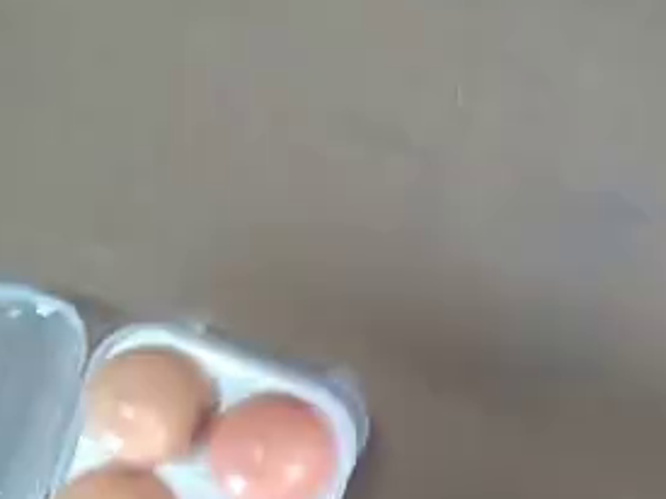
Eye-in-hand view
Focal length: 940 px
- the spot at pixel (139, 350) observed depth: 33.7 cm
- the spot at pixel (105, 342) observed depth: 34.8 cm
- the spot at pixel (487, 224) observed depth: 34.7 cm
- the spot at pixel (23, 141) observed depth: 39.0 cm
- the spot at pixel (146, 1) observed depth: 37.6 cm
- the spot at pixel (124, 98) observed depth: 37.9 cm
